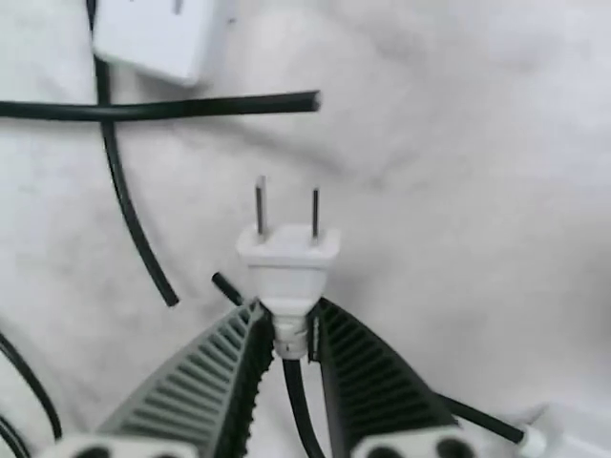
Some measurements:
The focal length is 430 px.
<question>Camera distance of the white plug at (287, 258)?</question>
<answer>The camera is 4.3 inches from the white plug at (287, 258).</answer>
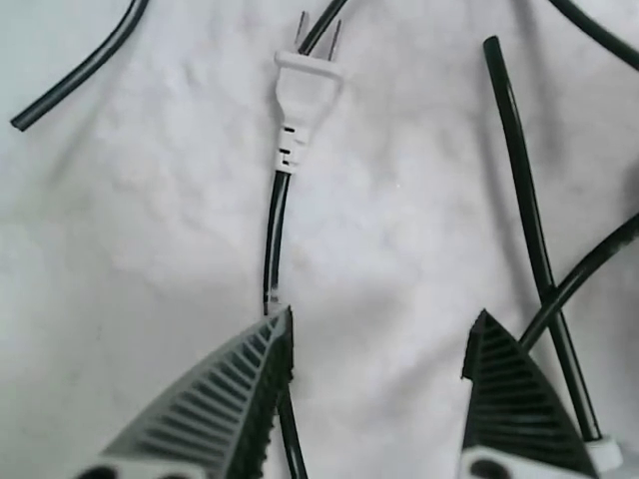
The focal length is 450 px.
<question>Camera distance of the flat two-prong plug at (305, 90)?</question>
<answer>The camera is 5.7 inches from the flat two-prong plug at (305, 90).</answer>
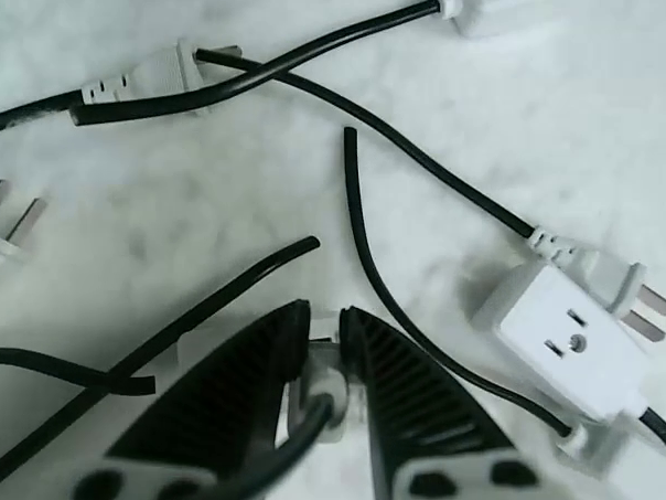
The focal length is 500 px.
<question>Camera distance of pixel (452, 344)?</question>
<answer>The camera is 6.4 inches from pixel (452, 344).</answer>
